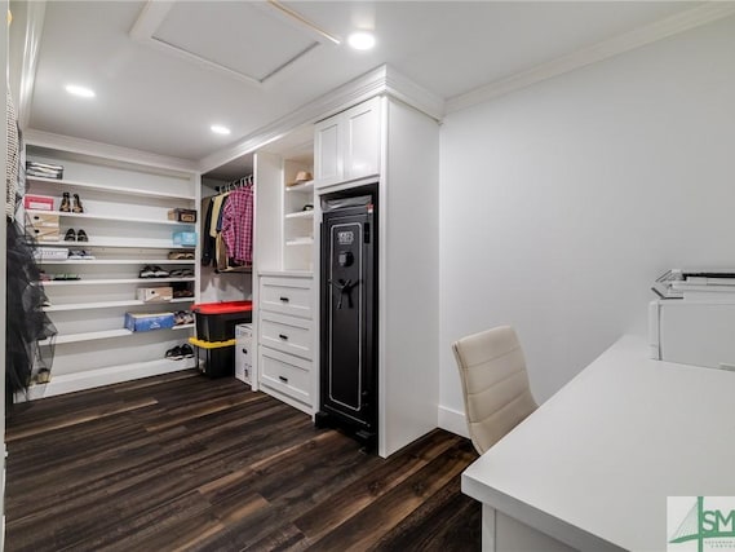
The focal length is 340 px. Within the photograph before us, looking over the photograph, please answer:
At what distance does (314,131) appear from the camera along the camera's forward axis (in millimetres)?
2713

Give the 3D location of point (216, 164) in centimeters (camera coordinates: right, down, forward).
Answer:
(-168, -124, 388)

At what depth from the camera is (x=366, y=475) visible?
1.95 meters

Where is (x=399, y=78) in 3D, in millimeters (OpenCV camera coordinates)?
(215, -1271, 2157)

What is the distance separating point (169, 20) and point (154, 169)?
276cm

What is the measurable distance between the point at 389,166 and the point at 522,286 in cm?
116

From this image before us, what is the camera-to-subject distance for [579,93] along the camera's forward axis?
191cm

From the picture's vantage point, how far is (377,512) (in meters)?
1.64

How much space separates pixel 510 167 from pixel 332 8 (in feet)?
4.50

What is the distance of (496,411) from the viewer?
1.16 m

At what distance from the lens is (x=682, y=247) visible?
5.19ft

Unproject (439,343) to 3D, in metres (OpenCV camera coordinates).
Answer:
(0.56, 0.52, 2.56)

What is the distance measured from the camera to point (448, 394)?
8.17ft

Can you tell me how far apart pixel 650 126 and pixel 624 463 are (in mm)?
1833

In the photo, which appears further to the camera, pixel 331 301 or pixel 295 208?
pixel 295 208

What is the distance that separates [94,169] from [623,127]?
4758 millimetres

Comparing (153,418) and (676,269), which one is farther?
(153,418)

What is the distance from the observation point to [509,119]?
7.17ft

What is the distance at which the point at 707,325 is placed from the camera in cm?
123

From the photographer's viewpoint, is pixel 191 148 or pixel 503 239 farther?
pixel 191 148

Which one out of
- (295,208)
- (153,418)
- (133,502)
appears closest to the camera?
(133,502)

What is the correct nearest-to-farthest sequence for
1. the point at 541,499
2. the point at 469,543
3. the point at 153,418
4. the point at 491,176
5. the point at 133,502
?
the point at 541,499 < the point at 469,543 < the point at 133,502 < the point at 491,176 < the point at 153,418

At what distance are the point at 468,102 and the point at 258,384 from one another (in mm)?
3066
